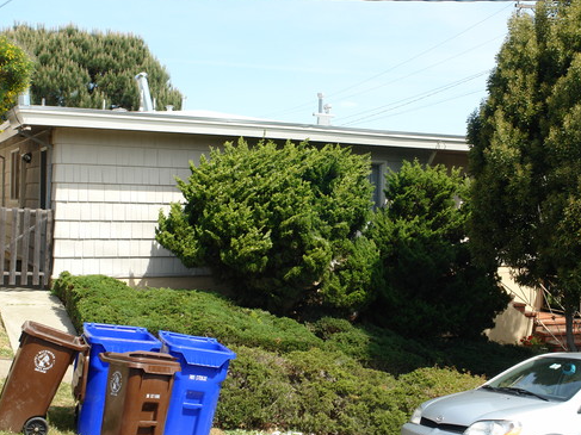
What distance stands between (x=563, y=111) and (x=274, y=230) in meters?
5.08

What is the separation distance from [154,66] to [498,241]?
36.4m

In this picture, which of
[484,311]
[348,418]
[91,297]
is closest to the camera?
[348,418]

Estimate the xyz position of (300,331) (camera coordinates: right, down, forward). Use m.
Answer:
(0.15, 1.75, 12.23)

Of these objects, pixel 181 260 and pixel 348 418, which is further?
pixel 181 260

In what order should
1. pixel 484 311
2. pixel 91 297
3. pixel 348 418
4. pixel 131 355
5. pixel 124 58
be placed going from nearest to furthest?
pixel 131 355
pixel 348 418
pixel 91 297
pixel 484 311
pixel 124 58

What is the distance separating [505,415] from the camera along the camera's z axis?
23.0ft

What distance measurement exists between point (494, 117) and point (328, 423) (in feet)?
16.5

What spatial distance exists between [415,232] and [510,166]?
144 inches

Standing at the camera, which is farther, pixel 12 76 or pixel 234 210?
pixel 12 76

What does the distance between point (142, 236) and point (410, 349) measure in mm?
5316

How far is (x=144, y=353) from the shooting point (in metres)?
6.84

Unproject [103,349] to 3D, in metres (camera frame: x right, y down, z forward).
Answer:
(-1.70, 1.20, 7.36)

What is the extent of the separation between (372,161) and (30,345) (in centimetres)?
1058

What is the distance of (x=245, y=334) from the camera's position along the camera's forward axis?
36.3 feet

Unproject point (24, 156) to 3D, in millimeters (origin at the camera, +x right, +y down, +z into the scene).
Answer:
(-5548, -1270, 16989)

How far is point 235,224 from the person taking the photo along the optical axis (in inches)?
507

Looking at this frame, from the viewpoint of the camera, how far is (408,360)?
1196 cm

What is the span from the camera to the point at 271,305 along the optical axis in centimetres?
1348

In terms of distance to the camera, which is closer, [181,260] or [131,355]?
[131,355]

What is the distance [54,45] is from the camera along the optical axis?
140ft

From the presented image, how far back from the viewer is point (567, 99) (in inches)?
394

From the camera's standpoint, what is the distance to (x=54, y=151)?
46.1 ft
